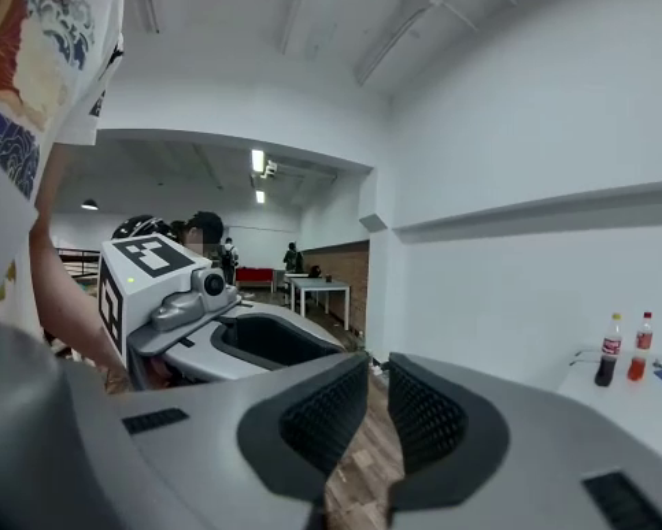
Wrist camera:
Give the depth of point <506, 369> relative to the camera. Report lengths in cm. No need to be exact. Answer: Point <506, 369> sits about 106 centimeters away.
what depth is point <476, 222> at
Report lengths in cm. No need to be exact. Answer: About 135 centimeters.
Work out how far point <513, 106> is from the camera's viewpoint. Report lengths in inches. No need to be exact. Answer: It's 32 inches away.
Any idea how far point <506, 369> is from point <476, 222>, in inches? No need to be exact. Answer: Estimated: 46 inches.
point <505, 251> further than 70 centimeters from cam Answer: yes
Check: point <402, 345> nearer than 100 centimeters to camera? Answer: no
